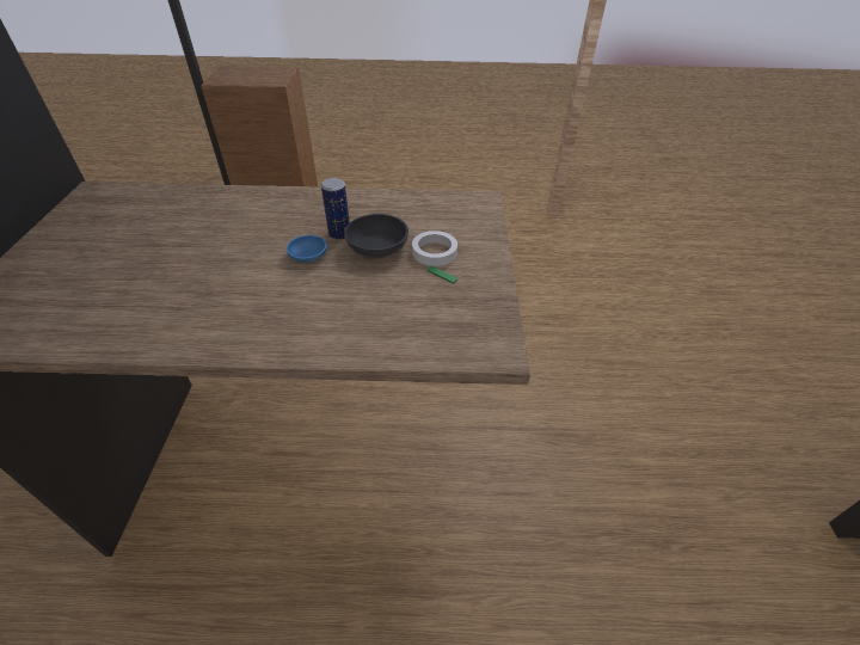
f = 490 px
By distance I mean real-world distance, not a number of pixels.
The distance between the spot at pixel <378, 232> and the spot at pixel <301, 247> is 7 inches.
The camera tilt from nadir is 46 deg.
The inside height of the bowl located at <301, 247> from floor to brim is 1 inch.
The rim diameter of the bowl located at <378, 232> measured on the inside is 5 inches.
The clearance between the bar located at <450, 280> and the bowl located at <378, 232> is 3 inches.
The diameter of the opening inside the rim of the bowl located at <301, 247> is 3 inches.
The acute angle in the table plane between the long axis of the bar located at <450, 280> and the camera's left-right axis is 37 deg.
